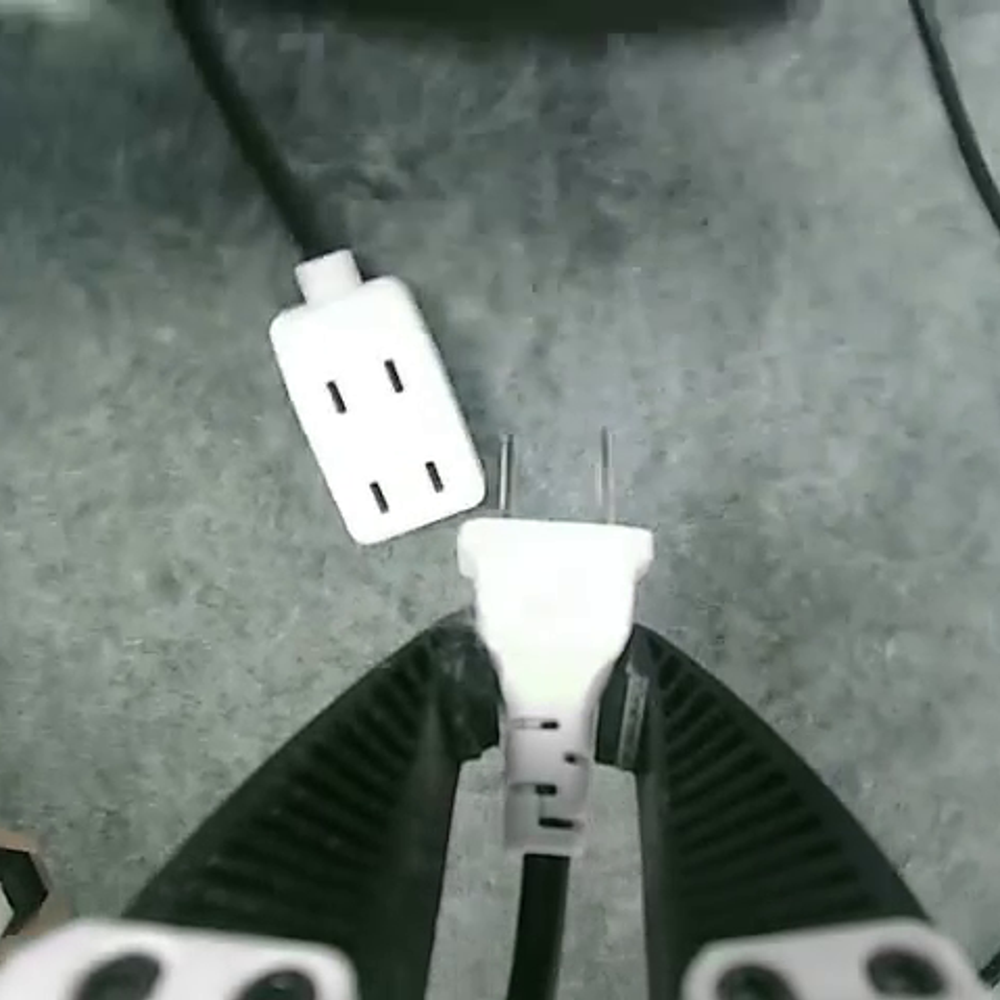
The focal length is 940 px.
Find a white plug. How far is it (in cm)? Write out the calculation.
Position in the image: (554, 587)
Opposite edges: (537, 855), (556, 520)
Apparent size = sqrt((556 - 537)**2 + (855 - 520)**2) = 336 px
Physical size ~ 4.3 cm
Depth = focal length * physical size / apparent size = 940 * 4.3 / 336 = 12.0 cm
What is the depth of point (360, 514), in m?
0.194
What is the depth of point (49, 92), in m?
0.179
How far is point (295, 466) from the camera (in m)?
0.208
